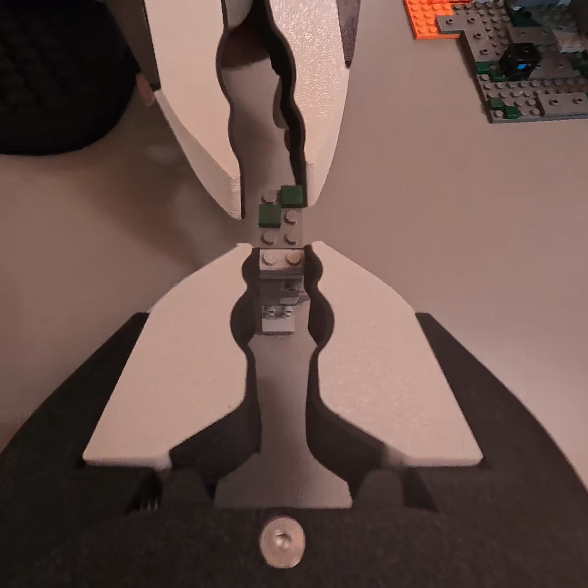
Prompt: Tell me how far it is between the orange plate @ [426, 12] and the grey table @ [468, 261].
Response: Approx. 20.1 cm.

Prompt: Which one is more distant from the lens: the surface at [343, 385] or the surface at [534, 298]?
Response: The surface at [534, 298].

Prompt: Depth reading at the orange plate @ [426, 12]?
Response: Approx. 27.5 cm.

